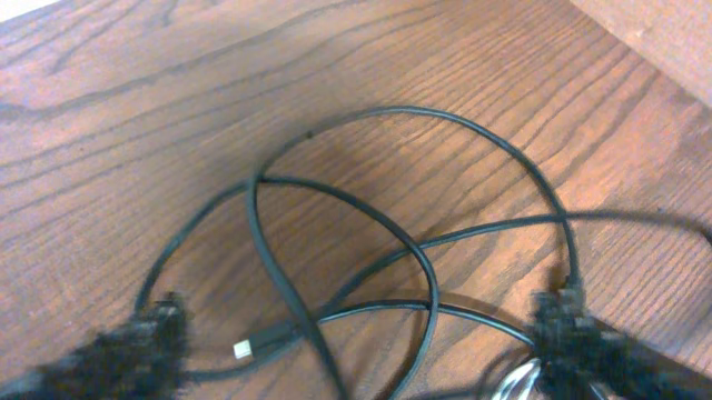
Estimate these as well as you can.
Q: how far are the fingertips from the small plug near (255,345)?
The small plug near (255,345) is 9.8 cm away.
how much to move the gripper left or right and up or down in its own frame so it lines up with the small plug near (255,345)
It's 4.7 cm left and 6.5 cm down in the gripper's frame.
